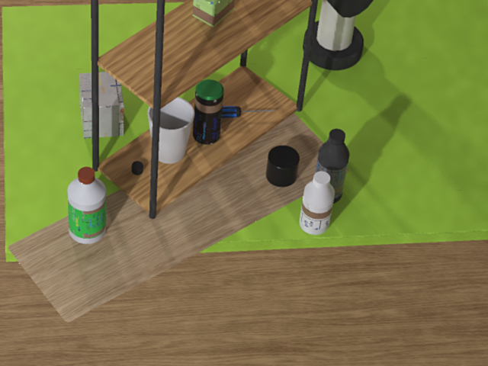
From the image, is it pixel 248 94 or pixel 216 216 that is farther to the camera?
pixel 248 94

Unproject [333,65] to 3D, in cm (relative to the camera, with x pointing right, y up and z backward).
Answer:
(18.1, 23.8, -307.8)

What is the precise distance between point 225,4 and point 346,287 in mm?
1364

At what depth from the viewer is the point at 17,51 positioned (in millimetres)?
3067

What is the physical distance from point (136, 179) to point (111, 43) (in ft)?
1.223

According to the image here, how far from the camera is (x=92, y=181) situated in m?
2.671

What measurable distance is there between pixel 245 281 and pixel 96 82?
4.311 ft

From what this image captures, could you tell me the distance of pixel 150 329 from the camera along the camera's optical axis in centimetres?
379.2

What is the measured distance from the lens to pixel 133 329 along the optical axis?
3.788m

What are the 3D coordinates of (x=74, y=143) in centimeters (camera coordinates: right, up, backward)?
(-32.5, 7.5, -292.0)

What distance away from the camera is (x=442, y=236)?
112.32 inches

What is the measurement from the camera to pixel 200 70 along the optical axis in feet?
8.723

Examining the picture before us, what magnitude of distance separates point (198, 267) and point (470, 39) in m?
1.081

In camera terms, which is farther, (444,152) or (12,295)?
(12,295)

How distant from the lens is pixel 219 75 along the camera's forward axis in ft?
10.053

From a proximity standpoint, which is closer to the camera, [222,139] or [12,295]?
[222,139]

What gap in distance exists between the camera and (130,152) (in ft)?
9.529
